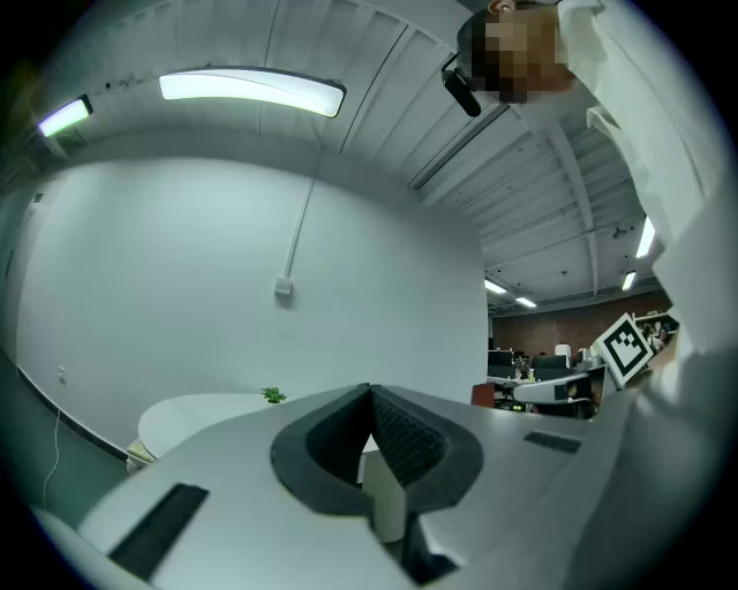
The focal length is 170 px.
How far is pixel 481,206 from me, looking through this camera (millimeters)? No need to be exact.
1666mm
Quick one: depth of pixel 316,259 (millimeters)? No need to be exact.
1062mm
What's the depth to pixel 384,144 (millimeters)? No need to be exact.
1219mm
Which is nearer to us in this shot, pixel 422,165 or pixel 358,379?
pixel 358,379
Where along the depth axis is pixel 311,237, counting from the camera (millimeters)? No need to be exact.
1075mm
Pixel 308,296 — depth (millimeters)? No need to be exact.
1001mm
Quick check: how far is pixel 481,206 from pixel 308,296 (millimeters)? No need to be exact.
2075mm
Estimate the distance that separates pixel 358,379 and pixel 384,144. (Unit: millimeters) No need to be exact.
1869mm
